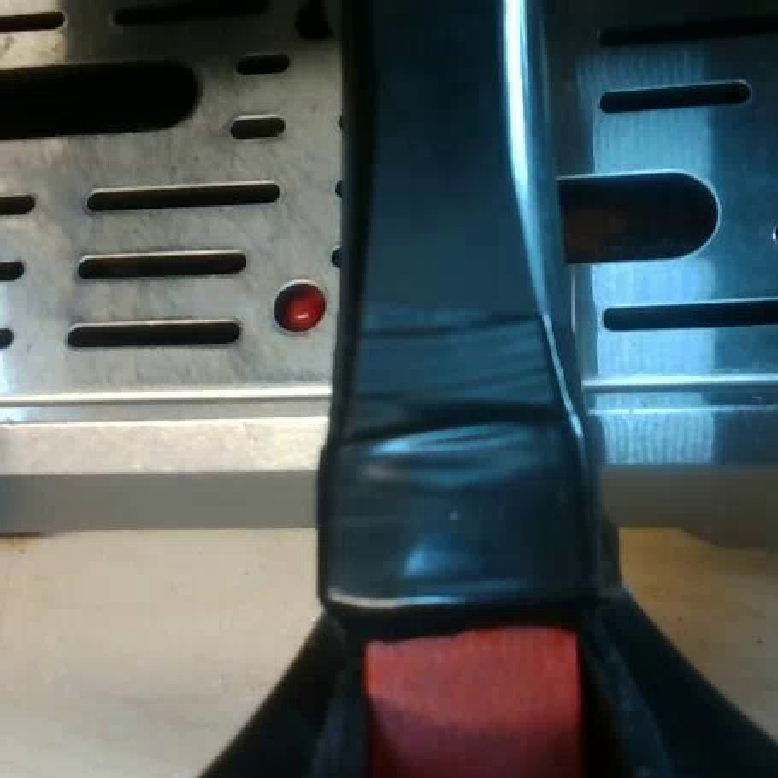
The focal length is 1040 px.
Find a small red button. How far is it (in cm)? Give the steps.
Pixel: (298, 306)
Endpoints: (274, 306), (327, 306)
Size in the image = 327 − 274 = 53 px
Real size ≈ 1.1 cm
Depth = focal length × real size ÷ size in the image = 1040 × 1.1 ÷ 53 = 21.6 cm
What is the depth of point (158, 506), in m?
0.224
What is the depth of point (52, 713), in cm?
25.2
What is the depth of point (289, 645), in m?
0.248
